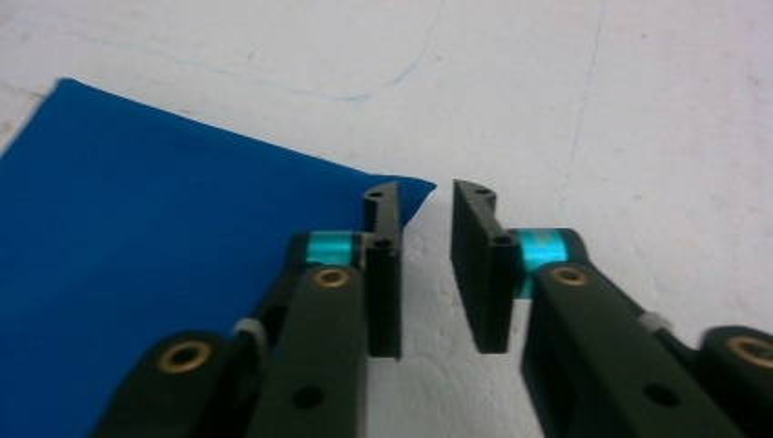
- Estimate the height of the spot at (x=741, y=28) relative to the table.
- 0mm
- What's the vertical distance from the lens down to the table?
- 130mm
